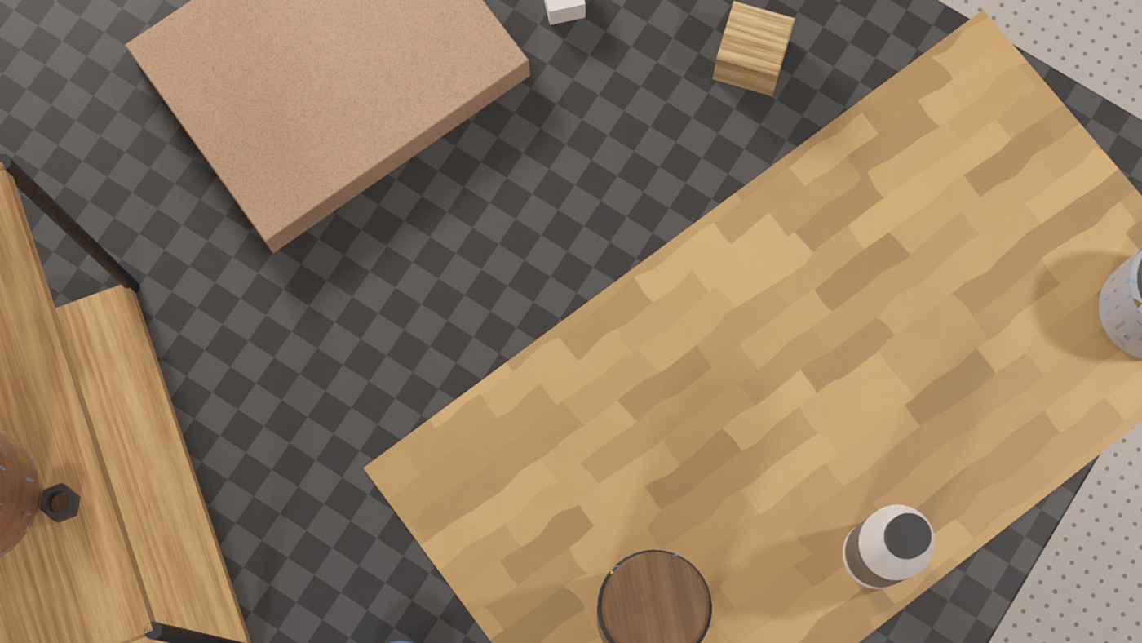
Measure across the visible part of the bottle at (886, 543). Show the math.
Actual size ≈ 5.0 cm
Opposite edges: (872, 514), (904, 579)
Apparent size = √((904 − 872)² + (579 − 514)²) = 72 px
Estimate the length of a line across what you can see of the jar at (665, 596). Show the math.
Actual size ≈ 7.4 cm
Opposite edges: (599, 596), (710, 596)
Apparent size = 710 − 599 = 111 px
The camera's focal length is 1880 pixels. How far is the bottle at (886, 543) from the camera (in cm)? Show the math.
Distance = focal length × actual size ÷ apparent size = 1880 × 5.0 ÷ 72 = 130.6 cm
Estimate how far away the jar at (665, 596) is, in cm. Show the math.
Distance = focal length × actual size ÷ apparent size = 1880 × 7.4 ÷ 111 = 125.3 cm
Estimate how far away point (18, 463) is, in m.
1.043
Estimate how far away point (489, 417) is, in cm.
142.2
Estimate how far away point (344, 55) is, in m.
1.446
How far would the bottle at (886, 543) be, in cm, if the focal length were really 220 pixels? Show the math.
Distance = focal length × actual size ÷ apparent size = 220 × 5.0 ÷ 72 = 15.3 cm
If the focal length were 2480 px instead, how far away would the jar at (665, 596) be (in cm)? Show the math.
Distance = focal length × actual size ÷ apparent size = 2480 × 7.4 ÷ 111 = 165.3 cm
